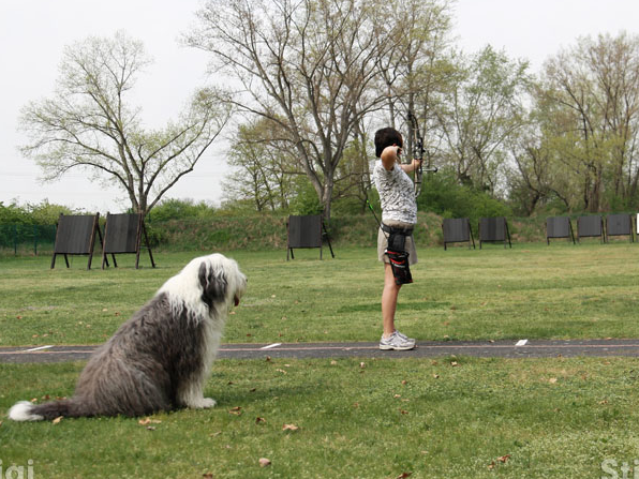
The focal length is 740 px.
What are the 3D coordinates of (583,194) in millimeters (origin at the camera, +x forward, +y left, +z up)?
(63540, -23111, 3939)

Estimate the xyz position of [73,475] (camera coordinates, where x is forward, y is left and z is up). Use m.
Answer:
(3.81, 1.25, -1.20)

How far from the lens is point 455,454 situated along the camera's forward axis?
4.01 m

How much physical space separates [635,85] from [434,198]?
21.9 metres

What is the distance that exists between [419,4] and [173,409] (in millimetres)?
46769

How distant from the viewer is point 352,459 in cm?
399

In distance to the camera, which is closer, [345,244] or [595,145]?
[345,244]

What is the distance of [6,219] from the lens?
43.1m

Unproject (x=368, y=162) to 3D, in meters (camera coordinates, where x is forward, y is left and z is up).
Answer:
(55.92, -3.72, 5.87)

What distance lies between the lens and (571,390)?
18.0ft

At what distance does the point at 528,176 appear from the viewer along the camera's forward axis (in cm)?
6584

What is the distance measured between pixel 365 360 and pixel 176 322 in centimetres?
246

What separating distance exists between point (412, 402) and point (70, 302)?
10389mm

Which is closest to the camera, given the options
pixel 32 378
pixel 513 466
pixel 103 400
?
pixel 513 466

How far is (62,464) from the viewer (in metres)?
3.96

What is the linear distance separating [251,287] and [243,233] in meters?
27.5

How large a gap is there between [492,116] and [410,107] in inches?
639

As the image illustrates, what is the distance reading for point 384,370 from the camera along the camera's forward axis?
6.60 meters

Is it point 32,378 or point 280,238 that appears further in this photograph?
point 280,238

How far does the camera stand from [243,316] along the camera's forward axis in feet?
37.7

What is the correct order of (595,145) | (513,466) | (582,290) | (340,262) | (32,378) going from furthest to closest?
1. (595,145)
2. (340,262)
3. (582,290)
4. (32,378)
5. (513,466)

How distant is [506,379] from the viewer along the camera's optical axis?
19.7 feet

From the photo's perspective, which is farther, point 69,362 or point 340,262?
point 340,262
